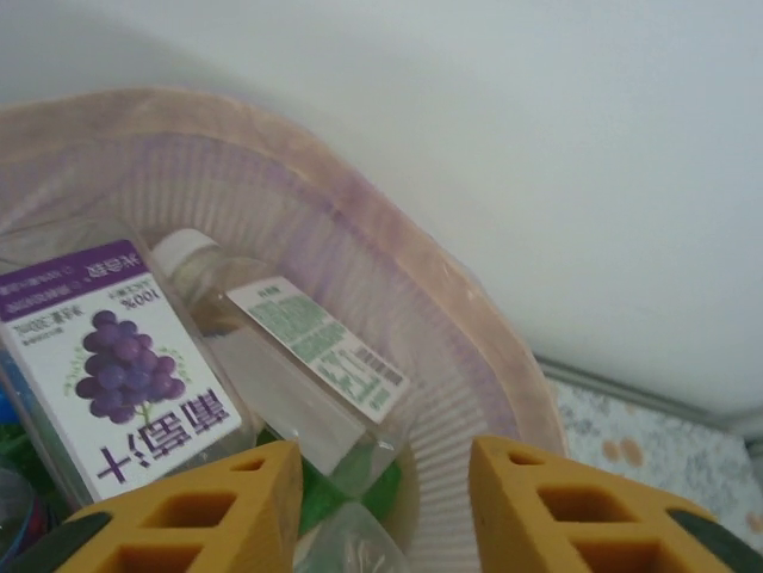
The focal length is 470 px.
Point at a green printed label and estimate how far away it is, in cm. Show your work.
Pixel: (316, 346)
Opposite edges: (250, 284), (394, 405)
Span in the image = √((394 − 250)² + (405 − 284)²) = 188 px
Actual span ≈ 9.4 cm
Depth = focal length × actual span / span in the image = 470 × 9.4 / 188 = 23.5 cm
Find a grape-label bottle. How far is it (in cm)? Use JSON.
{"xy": [119, 358], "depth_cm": 17.4}
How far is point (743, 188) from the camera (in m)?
0.42
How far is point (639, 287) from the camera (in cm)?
54.1
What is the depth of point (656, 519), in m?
0.06
